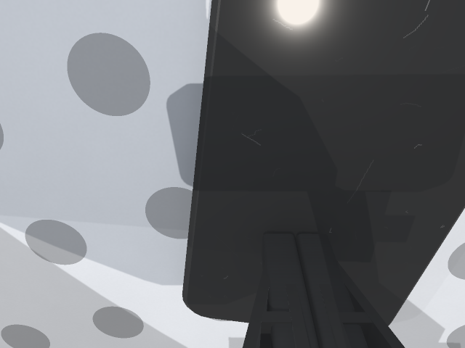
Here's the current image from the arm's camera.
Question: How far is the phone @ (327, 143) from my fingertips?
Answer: 0.03 metres

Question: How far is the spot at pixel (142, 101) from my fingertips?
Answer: 0.06 metres

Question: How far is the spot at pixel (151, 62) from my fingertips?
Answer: 0.06 metres

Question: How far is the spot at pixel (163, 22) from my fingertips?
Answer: 0.07 metres

